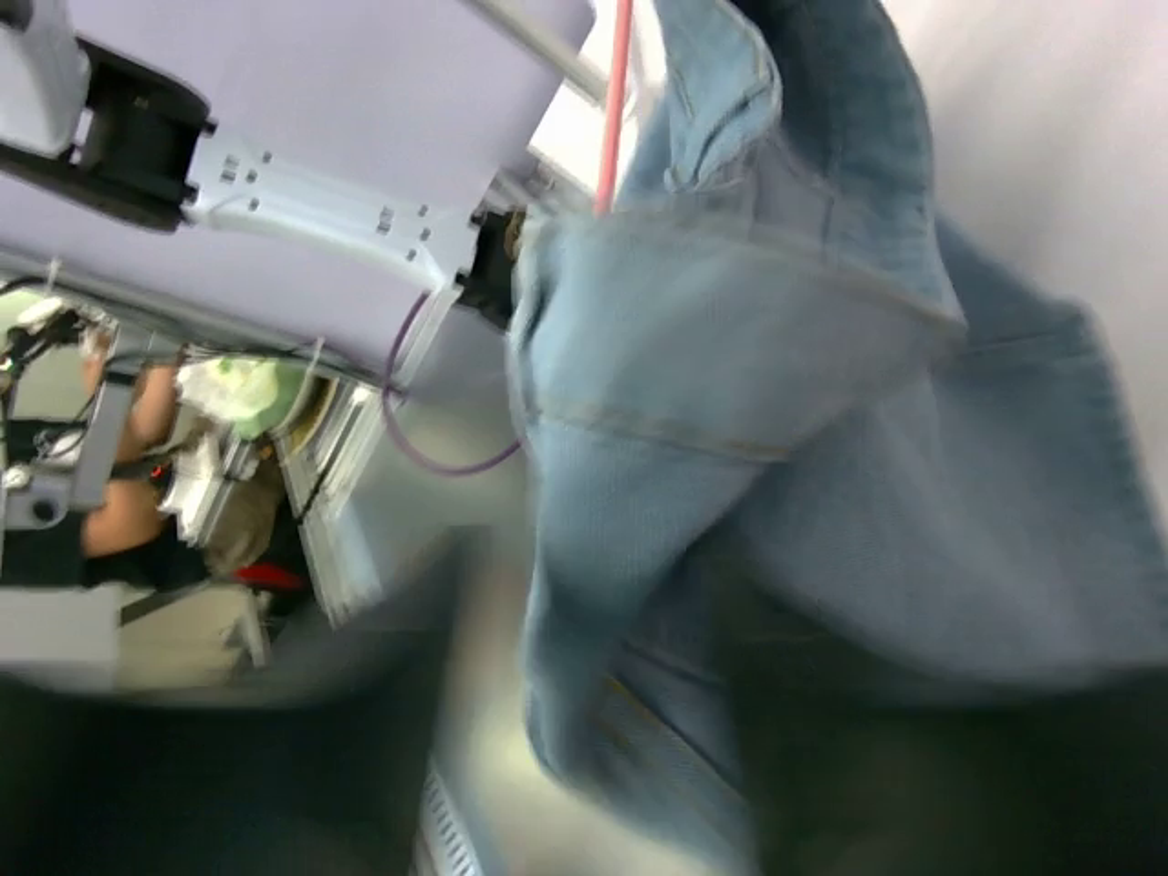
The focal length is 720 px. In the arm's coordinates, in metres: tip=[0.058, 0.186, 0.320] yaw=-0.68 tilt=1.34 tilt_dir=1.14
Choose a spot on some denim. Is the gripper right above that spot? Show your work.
Denim: at (769, 364)
Spot straight below the gripper: (1053, 635)
Gap right in the picture ≈ 0.050 m, after correcting for the viewing angle (in raw pixels, the point is left of the landing spot)
Gap up in the picture ≈ 0.020 m
Picture right, in the arm's axes = (cos(yaw), sin(yaw)) = (cos(-0.68), sin(-0.68)) = (0.778, -0.629)
Picture up, in the arm's axes = (-sin(yaw), cos(yaw)) = (0.629, 0.778)
Move = gap right × picture right + gap up × picture up = 0.050 × (0.778, -0.629) + 0.020 × (0.629, 0.778) = (0.051, -0.016) m
Goal = tip + move = (0.058, 0.186) + (0.051, -0.016) = (0.109, 0.170) m
Distance to move = √(0.051² + (-0.016)²) = 0.053 m
Lined up (within 0.02 m)? 0.053 ≥ 0.02, so no
